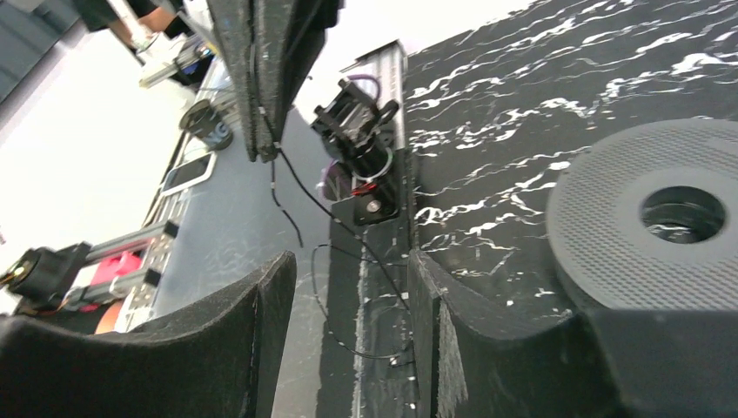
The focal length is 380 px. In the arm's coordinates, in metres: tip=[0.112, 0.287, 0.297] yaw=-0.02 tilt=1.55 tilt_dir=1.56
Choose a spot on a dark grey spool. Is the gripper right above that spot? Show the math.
Dark grey spool: at (609, 200)
Where the gripper would land: (496, 401)
Error right in the picture ≈ 0.143 m
Error up in the picture ≈ 0.133 m
Picture right, in the arm's axes = (cos(yaw), sin(yaw)) = (cos(-0.02), sin(-0.02)) = (1.000, -0.020)
Picture up, in the arm's axes = (-sin(yaw), cos(yaw)) = (0.020, 1.000)
Move = error right × picture right + error up × picture up = 0.143 × (1.000, -0.020) + 0.133 × (0.020, 1.000) = (0.146, 0.130) m
Goal = tip + move = (0.112, 0.287) + (0.146, 0.130) = (0.258, 0.417) m
Length of the move = √(0.146² + 0.130²) = 0.195 m
Lined up (within 0.02 m)? 0.195 ≥ 0.02, so no
